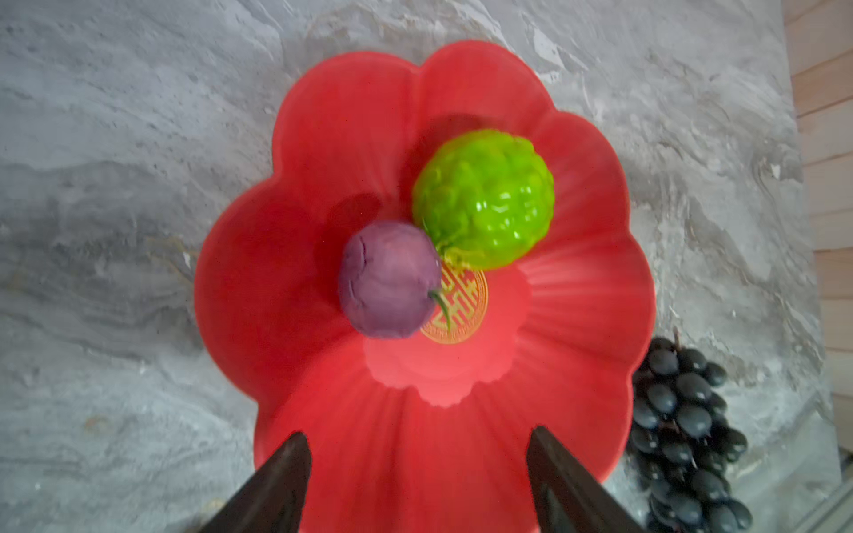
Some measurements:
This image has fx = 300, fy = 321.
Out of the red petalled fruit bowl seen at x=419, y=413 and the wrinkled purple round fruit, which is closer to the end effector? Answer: wrinkled purple round fruit
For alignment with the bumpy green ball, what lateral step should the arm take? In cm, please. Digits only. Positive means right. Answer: +3.3
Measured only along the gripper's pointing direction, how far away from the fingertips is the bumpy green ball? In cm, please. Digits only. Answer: 8.0
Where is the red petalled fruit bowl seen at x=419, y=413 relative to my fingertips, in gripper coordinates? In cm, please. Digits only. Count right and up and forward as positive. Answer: (+0.2, -6.8, +6.9)
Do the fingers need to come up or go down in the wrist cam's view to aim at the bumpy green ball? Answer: up
